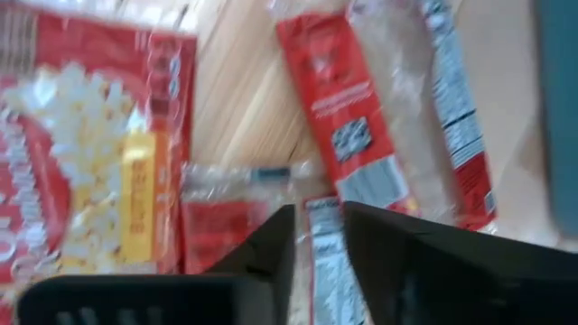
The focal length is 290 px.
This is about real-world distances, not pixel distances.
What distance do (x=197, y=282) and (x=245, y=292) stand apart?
0.015 metres

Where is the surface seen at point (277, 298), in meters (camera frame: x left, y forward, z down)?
(0.003, 0.071, 0.032)

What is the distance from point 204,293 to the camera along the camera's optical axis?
3.7 centimetres

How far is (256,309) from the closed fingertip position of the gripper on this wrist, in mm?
58

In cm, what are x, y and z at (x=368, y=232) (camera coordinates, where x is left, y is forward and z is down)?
(-1.9, 7.4, 1.7)

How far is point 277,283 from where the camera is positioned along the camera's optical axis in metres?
0.071

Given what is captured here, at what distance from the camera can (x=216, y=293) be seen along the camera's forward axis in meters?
0.039

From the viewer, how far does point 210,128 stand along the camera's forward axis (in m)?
0.160

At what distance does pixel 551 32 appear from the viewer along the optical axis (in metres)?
0.196

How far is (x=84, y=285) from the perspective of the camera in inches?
1.47

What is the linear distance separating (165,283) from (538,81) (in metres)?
0.276

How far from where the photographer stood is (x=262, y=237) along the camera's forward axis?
7.6cm

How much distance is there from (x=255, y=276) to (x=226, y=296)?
0.64 inches

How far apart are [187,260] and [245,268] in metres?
0.105

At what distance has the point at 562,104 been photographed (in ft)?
0.659

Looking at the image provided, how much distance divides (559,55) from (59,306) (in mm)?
279

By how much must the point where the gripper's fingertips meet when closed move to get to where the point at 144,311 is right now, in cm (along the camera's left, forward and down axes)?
(2.9, -7.2, 0.0)

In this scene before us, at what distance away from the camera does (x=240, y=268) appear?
2.40 inches

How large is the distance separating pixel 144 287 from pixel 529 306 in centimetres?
4.9

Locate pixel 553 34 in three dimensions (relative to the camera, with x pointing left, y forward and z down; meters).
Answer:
(-0.176, 0.195, -0.088)
